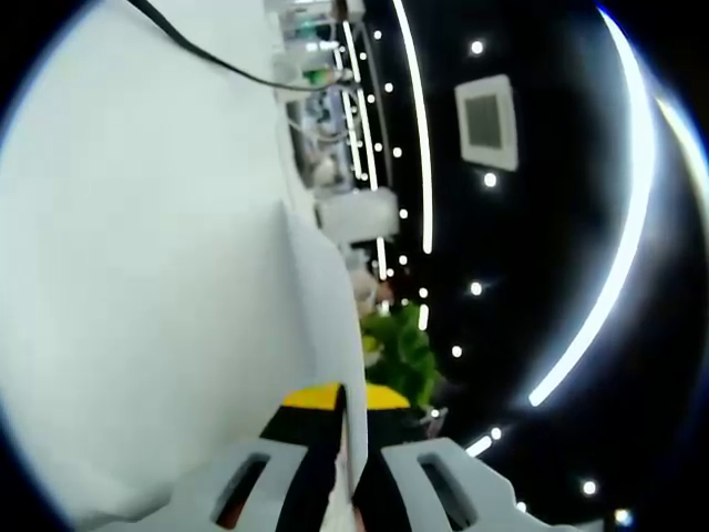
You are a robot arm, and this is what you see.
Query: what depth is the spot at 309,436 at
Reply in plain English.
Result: 6.7 cm.
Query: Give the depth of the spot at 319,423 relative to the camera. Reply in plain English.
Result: Depth: 7.4 cm.
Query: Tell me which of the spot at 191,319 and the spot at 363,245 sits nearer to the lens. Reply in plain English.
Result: The spot at 191,319 is closer.
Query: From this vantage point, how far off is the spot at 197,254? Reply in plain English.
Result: The camera is 7.9 cm from the spot at 197,254.
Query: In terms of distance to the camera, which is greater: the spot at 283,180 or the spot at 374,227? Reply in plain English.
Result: Probably the spot at 374,227.
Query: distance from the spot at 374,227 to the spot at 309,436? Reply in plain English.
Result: approx 553.7 cm
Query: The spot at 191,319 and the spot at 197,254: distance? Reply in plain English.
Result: About 2.7 cm.
